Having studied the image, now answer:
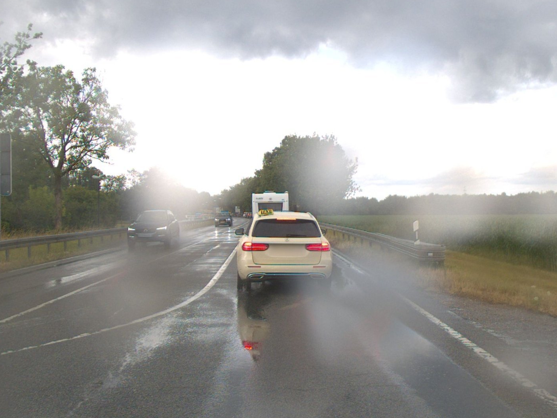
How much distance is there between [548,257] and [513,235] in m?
3.18

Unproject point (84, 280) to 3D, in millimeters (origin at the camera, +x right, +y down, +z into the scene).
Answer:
(-4478, 1573, 15027)

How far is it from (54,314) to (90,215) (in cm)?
6778

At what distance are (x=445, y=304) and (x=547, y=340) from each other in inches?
112

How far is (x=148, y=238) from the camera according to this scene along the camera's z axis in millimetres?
30190

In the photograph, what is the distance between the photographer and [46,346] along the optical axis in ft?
24.5

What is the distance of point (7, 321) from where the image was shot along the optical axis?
9.36 m

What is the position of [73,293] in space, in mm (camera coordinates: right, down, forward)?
(-3943, 1553, 12517)

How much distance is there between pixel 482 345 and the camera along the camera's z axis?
7.23 m

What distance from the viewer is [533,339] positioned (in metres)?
7.61

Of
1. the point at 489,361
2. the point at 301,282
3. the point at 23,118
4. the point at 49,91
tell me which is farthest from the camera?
the point at 23,118

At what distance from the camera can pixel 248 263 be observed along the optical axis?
1146cm

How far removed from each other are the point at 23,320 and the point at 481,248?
25.7 m

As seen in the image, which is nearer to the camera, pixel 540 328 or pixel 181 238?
pixel 540 328

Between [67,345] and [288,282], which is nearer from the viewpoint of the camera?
[67,345]

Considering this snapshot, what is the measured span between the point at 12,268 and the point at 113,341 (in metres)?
12.8

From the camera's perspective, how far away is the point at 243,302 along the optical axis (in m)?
11.4

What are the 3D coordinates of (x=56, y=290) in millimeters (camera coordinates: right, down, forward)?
(-4444, 1555, 13029)

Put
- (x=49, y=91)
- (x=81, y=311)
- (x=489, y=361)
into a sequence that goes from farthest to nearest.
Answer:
(x=49, y=91) > (x=81, y=311) > (x=489, y=361)

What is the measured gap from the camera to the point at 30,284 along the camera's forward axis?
14410 millimetres

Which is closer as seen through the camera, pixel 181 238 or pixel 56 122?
pixel 181 238

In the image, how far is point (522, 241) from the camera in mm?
26878

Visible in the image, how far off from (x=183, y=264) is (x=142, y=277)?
3.24m
